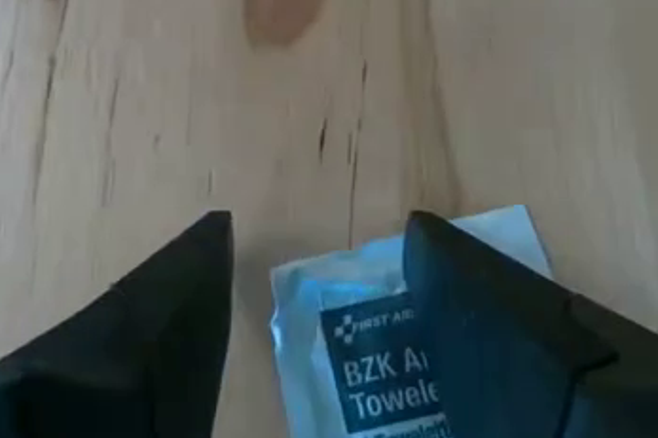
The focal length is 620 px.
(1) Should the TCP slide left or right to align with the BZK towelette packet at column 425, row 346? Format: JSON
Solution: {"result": "right"}
